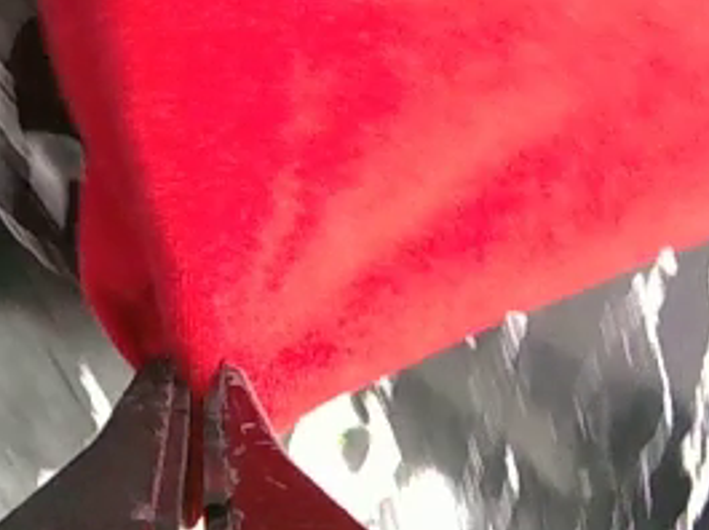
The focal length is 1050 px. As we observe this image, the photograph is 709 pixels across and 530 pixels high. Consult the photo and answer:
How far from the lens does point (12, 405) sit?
0.158m

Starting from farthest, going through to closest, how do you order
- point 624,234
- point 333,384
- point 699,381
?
1. point 699,381
2. point 624,234
3. point 333,384

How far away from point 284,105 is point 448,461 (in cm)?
11.2

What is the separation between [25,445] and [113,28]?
7.0 cm

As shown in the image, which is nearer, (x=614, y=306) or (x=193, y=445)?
(x=193, y=445)

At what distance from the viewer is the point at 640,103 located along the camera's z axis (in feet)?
0.669

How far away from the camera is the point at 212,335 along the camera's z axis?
0.497 feet

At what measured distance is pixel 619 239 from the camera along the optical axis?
0.216m

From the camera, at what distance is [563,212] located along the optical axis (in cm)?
20.0

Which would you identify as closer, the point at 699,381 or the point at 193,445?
the point at 193,445

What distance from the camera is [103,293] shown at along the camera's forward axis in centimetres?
15.4

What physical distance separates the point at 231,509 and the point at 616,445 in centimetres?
21.0

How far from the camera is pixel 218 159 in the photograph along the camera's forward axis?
15.0 centimetres

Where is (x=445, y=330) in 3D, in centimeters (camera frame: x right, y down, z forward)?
(1.6, 1.2, 19.3)

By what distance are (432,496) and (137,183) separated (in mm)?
125

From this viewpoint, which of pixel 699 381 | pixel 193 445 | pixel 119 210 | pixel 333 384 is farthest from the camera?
pixel 699 381

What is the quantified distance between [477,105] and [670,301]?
11.3 centimetres

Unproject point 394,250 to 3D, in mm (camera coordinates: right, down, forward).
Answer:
(6, -2, 175)

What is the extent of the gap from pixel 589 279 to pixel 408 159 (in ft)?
0.211

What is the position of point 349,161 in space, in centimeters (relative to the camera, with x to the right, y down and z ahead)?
(-0.1, -1.6, 16.4)

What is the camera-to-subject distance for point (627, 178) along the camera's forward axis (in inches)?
8.18

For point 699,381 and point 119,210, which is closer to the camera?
point 119,210

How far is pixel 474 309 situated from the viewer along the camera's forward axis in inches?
7.72
